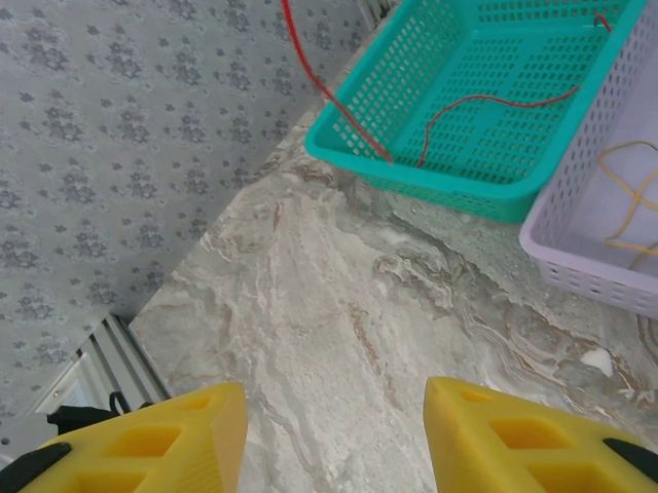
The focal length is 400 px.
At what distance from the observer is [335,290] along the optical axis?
459 millimetres

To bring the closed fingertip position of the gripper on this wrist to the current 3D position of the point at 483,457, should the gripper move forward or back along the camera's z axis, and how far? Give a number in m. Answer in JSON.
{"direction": "back", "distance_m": 0.033}

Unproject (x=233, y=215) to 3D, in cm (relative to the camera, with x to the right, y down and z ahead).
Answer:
(-14.9, -4.9, 62.1)

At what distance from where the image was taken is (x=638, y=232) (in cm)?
33.6

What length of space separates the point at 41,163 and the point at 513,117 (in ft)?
1.924

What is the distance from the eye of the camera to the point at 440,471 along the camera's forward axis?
84 mm

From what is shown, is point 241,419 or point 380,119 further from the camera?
point 380,119

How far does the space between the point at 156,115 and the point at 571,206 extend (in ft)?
1.792

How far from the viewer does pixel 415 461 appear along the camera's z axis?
13.07 inches

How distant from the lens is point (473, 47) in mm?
549

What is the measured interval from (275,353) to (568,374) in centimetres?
28.8

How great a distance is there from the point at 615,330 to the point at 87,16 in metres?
0.654

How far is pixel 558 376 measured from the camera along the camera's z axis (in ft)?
1.031

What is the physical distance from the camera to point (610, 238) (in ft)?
1.127

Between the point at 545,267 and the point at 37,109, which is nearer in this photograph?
the point at 545,267

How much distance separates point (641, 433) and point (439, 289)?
18.5 cm

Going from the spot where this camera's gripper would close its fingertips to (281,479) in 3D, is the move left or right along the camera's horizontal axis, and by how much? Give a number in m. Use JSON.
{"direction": "left", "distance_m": 0.048}

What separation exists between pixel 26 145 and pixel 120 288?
25.0 cm

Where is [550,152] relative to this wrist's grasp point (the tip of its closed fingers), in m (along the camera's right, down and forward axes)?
(0.163, -0.106, 0.203)

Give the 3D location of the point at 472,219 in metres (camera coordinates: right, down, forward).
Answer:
(0.149, -0.029, 0.422)

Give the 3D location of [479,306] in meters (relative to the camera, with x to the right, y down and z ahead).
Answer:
(0.138, 0.055, 0.372)

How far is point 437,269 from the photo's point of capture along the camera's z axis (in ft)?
1.349

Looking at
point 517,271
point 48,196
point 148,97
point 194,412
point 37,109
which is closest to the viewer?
point 194,412

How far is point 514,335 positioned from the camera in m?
0.345

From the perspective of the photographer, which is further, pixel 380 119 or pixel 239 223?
pixel 239 223

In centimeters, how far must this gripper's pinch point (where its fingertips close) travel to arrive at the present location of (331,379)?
32.8

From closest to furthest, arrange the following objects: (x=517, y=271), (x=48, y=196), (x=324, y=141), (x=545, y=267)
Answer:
(x=545, y=267) → (x=517, y=271) → (x=324, y=141) → (x=48, y=196)
